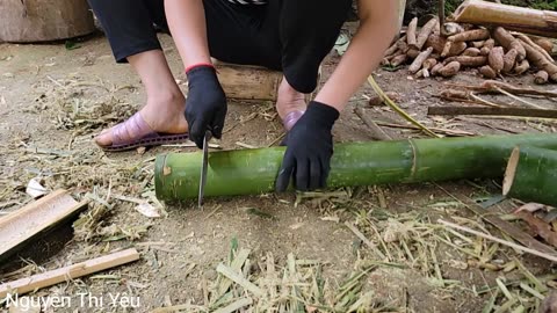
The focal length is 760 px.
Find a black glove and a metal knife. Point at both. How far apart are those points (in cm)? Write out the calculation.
Black glove: at (309, 150), depth ≈ 160.5 cm
Metal knife: at (203, 168), depth ≈ 158.7 cm
Difference in the image plane ≈ 22.4 cm
Depth difference = 160.5 − 158.7 = 1.8 cm
Distance = √(difference in the image plane² + depth difference²) = √(22.4² + 1.8²) = 22.5 cm
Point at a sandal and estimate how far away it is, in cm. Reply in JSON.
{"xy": [139, 136], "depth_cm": 187.1}
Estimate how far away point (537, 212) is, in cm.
164.0
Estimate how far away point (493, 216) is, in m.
1.649
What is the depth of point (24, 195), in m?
1.721
